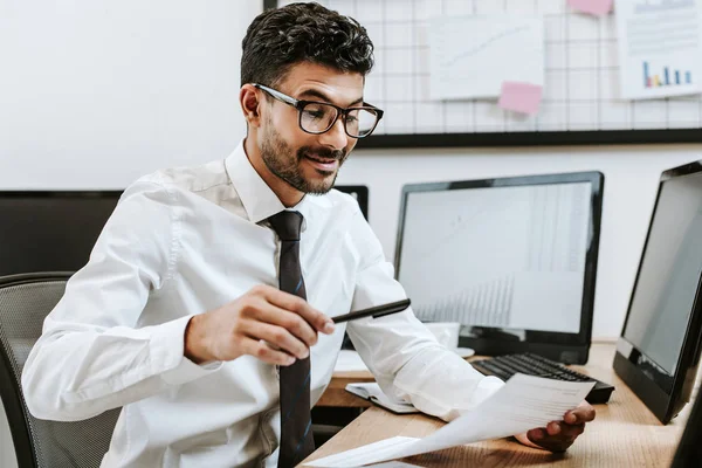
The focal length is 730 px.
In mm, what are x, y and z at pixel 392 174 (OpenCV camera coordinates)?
(112, -159, 1964)

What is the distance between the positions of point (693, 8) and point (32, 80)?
1.75 m

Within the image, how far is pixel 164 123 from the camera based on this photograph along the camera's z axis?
6.66ft

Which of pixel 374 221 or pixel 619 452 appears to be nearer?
pixel 619 452

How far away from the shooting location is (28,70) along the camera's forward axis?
6.68 ft

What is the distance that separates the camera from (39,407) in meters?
0.93

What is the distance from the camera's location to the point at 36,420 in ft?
3.75

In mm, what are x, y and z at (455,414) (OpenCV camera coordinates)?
(158, 273, 1106)

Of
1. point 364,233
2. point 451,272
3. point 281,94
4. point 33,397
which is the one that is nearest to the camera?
point 33,397

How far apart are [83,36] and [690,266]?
167cm

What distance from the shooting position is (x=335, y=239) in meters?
1.31

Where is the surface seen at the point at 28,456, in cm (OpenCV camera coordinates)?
(-49, 34, 112)

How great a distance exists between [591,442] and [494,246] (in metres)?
0.75

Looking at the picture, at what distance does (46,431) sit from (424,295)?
0.93 meters

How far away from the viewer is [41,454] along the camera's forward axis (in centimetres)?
114

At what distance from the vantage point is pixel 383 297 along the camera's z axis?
135cm

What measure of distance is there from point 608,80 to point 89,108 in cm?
140

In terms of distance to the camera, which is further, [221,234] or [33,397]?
[221,234]

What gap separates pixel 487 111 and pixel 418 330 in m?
0.82

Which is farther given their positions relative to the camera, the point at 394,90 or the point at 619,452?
the point at 394,90

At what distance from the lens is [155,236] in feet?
3.53

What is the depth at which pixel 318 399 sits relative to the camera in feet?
4.41

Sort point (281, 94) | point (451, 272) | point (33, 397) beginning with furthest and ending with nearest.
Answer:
point (451, 272), point (281, 94), point (33, 397)
